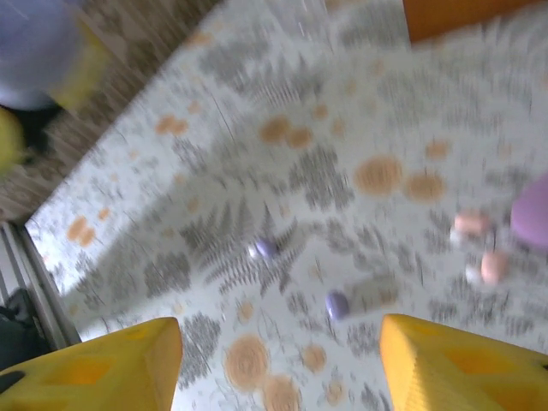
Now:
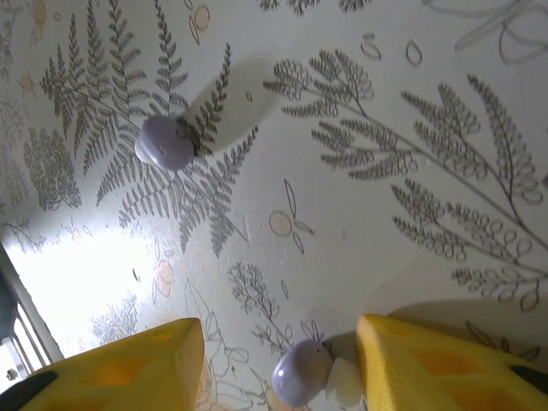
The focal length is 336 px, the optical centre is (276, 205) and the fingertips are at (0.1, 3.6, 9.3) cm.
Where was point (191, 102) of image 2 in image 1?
[276, 234]
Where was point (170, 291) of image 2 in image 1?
[249, 321]
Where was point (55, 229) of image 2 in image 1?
[156, 308]
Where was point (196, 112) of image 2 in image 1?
[278, 237]
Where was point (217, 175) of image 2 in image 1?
[285, 260]
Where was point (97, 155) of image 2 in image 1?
[212, 260]
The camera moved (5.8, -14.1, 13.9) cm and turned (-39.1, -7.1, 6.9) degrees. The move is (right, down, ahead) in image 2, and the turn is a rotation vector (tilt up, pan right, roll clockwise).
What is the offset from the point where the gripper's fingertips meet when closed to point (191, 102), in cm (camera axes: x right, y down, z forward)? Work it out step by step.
In image 1: (276, 234)
Lens distortion: small
Corrected for the turn = (276, 234) rotated by (39.1, 7.1, -6.9) degrees = (312, -27)
Disparity in y = -27 − 102 = -129 px
Pixels from centre = -27 − 205 = -232 px
Depth = (focal length × move down − pixels from centre × move ahead) / disparity = (336 × (-14.1) − (-232) × 13.9) / (-129) = (-4737.6 − (-3224.8)) / (-129) = -1512.8 / (-129) = 11.7 cm
Right of the camera = (x − centre x) × depth / focal length = (191 − 276) × 11.7 / 336 = -3.0 cm
Down from the camera = (y − centre y) × depth / focal length = (102 − 205) × 11.7 / 336 = -3.6 cm
From the fingertips = (right, down, depth) − fingertips = (-3.0, -3.6, 11.7) − (0.1, 3.6, 9.3) = (-3.1, -7.2, 2.4) cm
Would the fingertips close on that exact spot? no
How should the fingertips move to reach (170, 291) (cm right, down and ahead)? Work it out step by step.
In image 1: (249, 321)
Lens distortion: small
Corrected for the turn = (249, 321) rotated by (39.1, 7.1, -6.9) degrees = (292, 82)
Disparity in y = 82 − 291 = -209 px
Pixels from centre = 82 − 205 = -123 px
Depth = (focal length × move down − pixels from centre × move ahead) / disparity = (336 × (-14.1) − (-123) × 13.9) / (-209) = (-4737.6 − (-1709.7)) / (-209) = -3027.9 / (-209) = 14.5 cm
Right of the camera = (x − centre x) × depth / focal length = (170 − 276) × 14.5 / 336 = -4.6 cm
Down from the camera = (y − centre y) × depth / focal length = (291 − 205) × 14.5 / 336 = 3.7 cm
From the fingertips = (right, down, depth) − fingertips = (-4.6, 3.7, 14.5) − (0.1, 3.6, 9.3) = (-4.7, 0.1, 5.2) cm
Would the fingertips close on that exact spot? no
